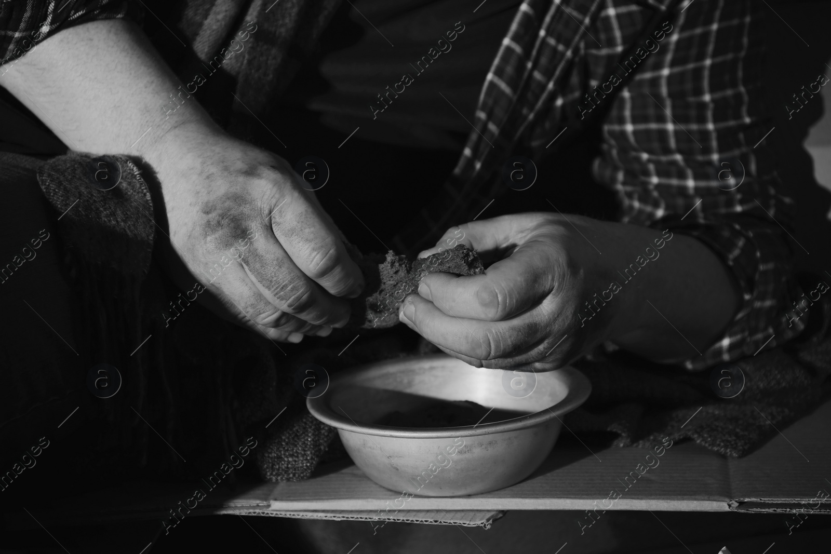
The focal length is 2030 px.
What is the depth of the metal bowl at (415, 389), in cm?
104.8
